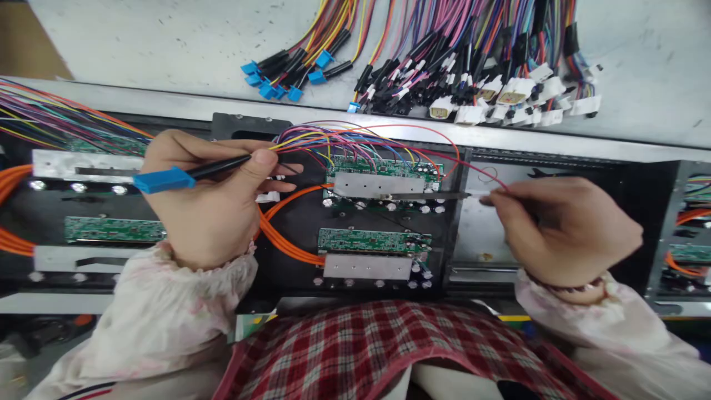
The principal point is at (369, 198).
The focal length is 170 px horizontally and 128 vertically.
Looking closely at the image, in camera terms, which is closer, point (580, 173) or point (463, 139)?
point (463, 139)

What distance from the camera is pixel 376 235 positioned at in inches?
9.87

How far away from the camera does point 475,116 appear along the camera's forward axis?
0.231 m

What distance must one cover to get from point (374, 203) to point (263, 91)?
0.244 m

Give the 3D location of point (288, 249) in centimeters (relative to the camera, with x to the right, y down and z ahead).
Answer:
(-10.2, 8.5, 21.9)

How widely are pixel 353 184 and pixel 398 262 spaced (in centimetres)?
14.5

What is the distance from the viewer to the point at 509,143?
0.251 m

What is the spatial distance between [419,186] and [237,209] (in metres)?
0.185

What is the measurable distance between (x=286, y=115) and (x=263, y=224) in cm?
18.1

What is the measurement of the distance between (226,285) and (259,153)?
5.97 inches

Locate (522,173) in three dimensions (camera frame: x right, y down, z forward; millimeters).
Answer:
(333, -72, 378)

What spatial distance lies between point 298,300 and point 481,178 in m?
0.440

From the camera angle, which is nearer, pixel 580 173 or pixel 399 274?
pixel 399 274

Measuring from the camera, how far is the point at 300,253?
0.223 metres

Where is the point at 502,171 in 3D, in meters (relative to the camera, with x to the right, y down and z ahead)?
(0.287, -0.078, 0.373)

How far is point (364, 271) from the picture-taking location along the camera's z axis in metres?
0.221

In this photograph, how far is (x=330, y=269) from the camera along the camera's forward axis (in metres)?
0.218

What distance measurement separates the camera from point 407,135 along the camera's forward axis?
0.243 meters

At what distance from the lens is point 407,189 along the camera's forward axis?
0.216 m

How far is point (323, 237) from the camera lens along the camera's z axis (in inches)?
9.64
